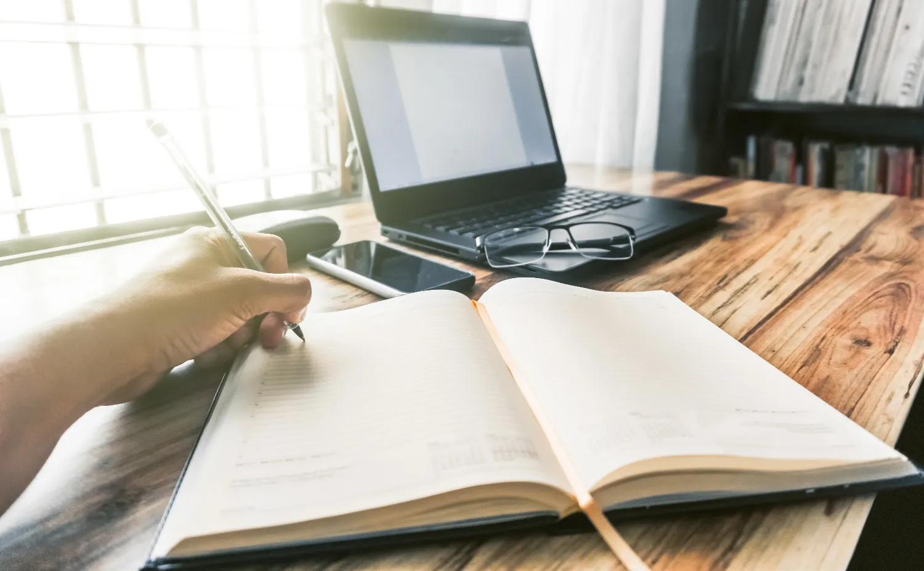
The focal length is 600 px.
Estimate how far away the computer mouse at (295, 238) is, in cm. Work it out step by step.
Edges: (239, 230), (340, 230)
True size across the line of sight ≈ 12.8 cm
Size in pixels = 340 - 239 = 101 px
Distance from the camera = focal length * true size / size in pixels = 600 * 12.8 / 101 = 76.0 cm
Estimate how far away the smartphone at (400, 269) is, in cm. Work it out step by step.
Edges: (331, 247), (467, 292)
True size across the line of sight ≈ 15.8 cm
Size in pixels = sqrt((467 - 331)^2 + (292 - 247)^2) = 143 px
Distance from the camera = focal length * true size / size in pixels = 600 * 15.8 / 143 = 66.3 cm
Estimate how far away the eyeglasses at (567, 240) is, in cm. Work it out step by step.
Edges: (483, 249), (634, 238)
True size across the line of sight ≈ 17.8 cm
Size in pixels = sqrt((634 - 483)^2 + (249 - 238)^2) = 151 px
Distance from the camera = focal length * true size / size in pixels = 600 * 17.8 / 151 = 70.7 cm
